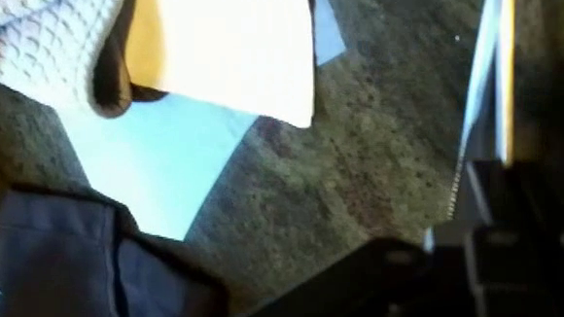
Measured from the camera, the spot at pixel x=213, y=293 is 46.5 centimetres away.
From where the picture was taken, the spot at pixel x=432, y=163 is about 32.4 centimetres away.
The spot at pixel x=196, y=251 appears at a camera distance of 46.9 centimetres.
